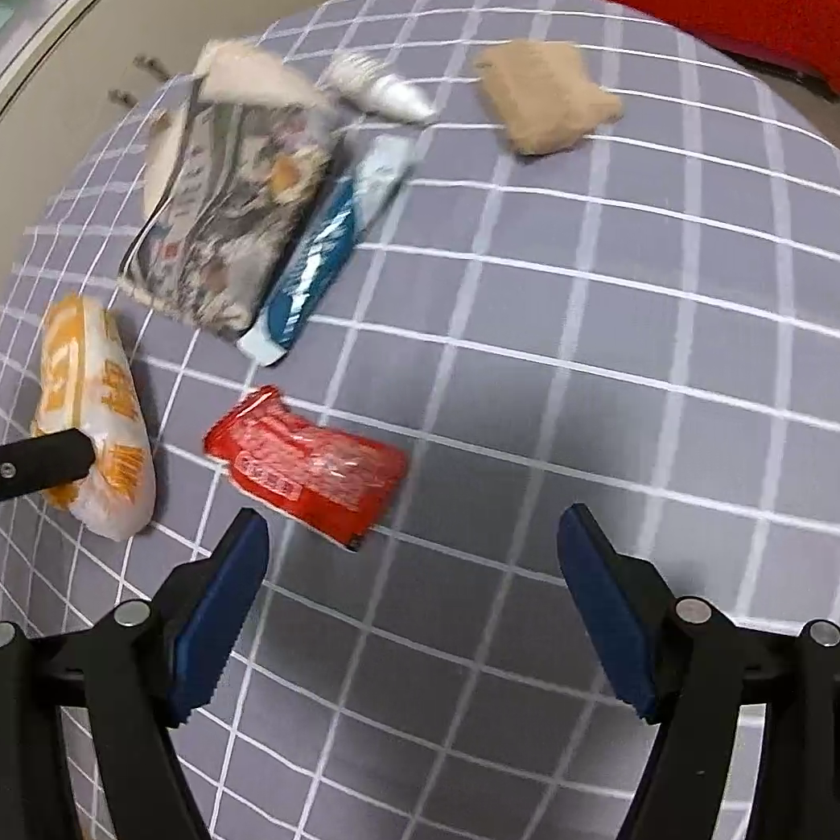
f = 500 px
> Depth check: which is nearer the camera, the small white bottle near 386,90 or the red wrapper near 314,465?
The red wrapper, it seems.
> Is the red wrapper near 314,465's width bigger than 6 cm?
No
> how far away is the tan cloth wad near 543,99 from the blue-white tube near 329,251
Straight line: 10.6 cm.
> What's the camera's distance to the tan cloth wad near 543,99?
About 17.0 cm.
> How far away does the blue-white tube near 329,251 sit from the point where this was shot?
18.3 cm, roughly.
